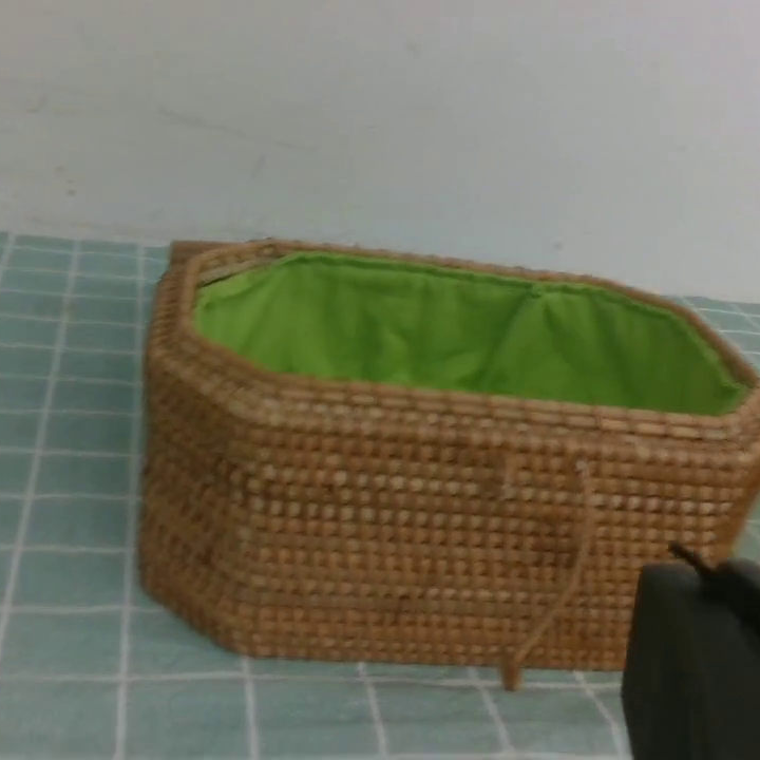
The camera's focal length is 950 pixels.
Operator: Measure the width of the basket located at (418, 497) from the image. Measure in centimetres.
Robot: ~23.4 cm
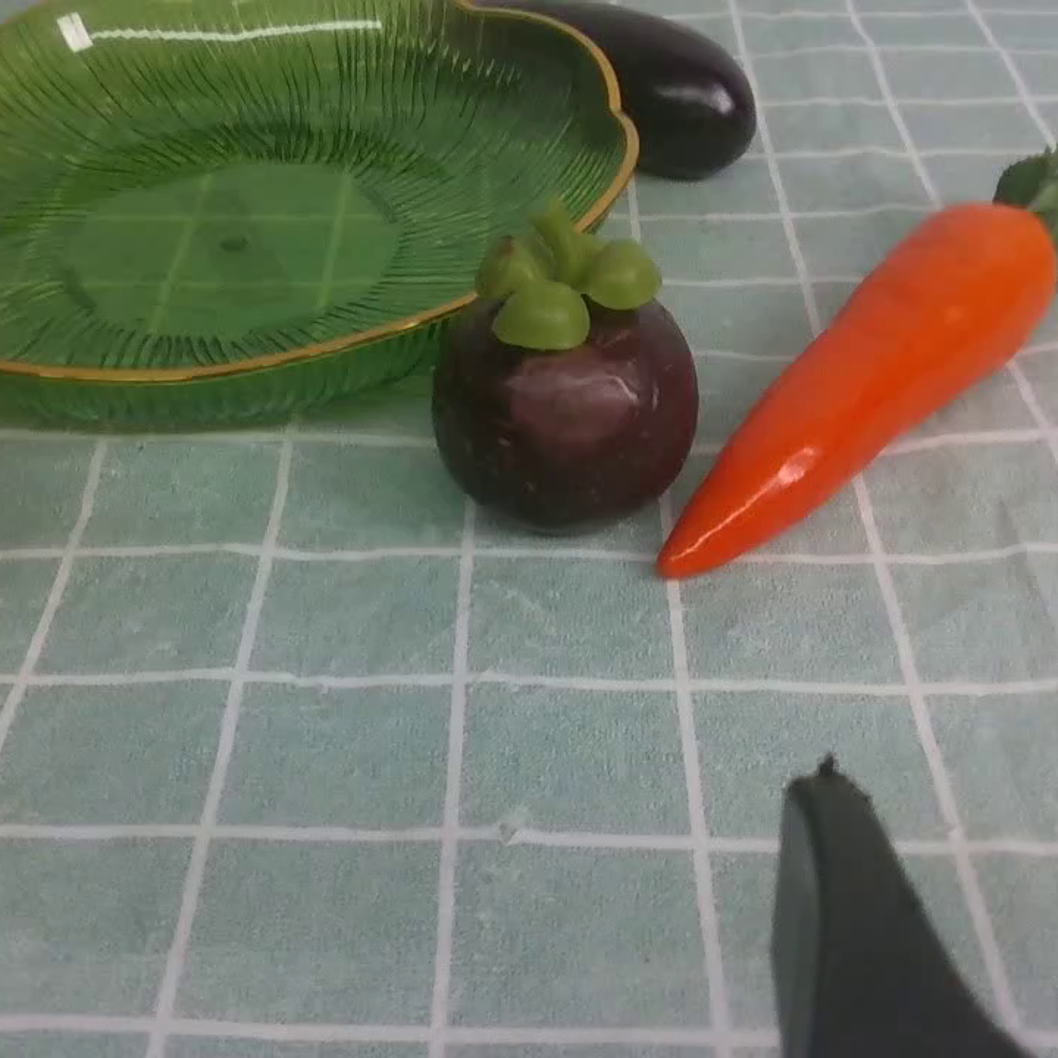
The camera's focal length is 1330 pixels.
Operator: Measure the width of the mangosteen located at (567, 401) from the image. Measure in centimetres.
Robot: ~6.1 cm
